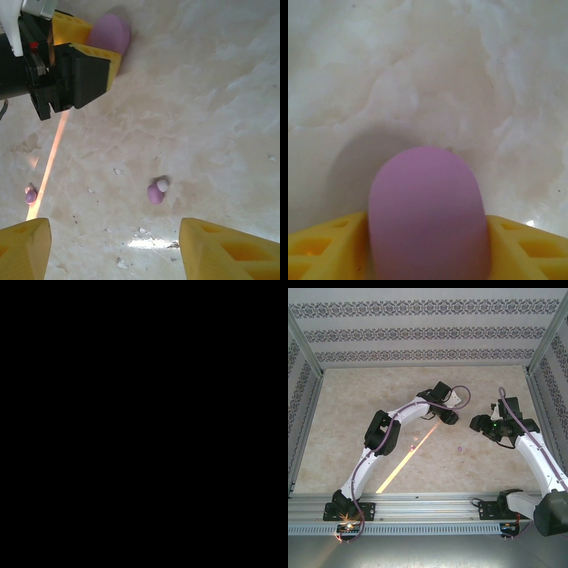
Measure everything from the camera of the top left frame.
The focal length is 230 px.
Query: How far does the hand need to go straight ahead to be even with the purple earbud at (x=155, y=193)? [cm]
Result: 12.1 cm
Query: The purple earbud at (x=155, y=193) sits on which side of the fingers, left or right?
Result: right
